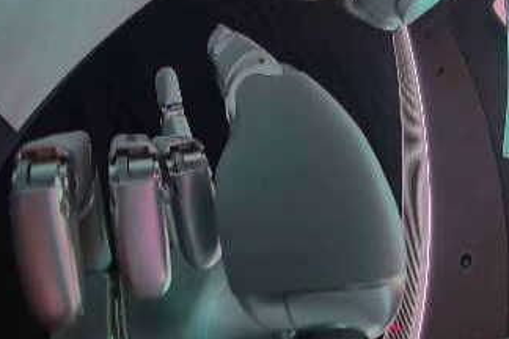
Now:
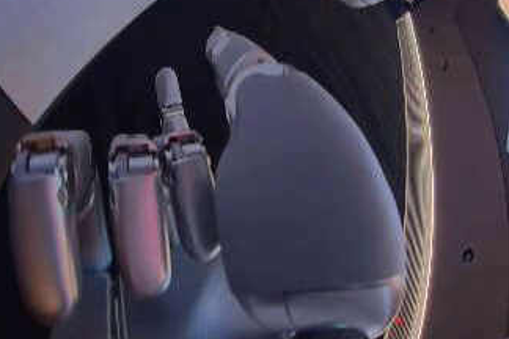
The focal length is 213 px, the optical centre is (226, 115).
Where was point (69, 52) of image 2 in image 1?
[50, 61]
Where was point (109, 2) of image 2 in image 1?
[88, 12]
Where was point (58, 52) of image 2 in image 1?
[38, 62]
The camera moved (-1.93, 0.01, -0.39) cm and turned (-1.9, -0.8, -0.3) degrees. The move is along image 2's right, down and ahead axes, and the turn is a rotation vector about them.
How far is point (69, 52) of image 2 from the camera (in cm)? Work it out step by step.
In image 1: (50, 61)
Lens distortion: too large to triangulate
Estimated depth ≈ 16.4 cm
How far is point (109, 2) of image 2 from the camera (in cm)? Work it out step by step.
In image 1: (88, 12)
Lens distortion: too large to triangulate
Estimated depth ≈ 17.7 cm
